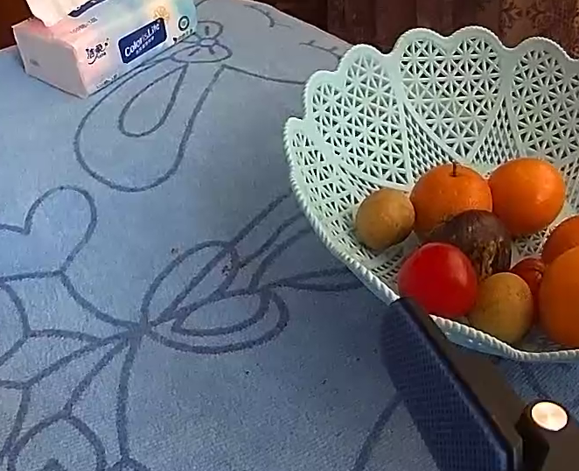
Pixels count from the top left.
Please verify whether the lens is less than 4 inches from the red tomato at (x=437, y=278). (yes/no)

no

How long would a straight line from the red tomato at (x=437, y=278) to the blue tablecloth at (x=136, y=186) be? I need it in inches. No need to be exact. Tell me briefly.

Somewhere around 7 inches.

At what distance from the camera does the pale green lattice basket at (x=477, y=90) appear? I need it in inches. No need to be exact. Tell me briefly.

Estimated at 12 inches.

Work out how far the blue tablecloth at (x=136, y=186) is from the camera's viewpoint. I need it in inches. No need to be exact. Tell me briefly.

11 inches or so.

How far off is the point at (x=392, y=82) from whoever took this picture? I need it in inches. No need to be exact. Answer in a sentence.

It's 11 inches away.

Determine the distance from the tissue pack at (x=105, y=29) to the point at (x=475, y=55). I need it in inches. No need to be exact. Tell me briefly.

Around 10 inches, point to point.

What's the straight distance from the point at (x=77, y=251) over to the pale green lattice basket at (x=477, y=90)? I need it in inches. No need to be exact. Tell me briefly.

Looks like 9 inches.

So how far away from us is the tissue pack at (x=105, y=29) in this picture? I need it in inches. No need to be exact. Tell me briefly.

14 inches, roughly.

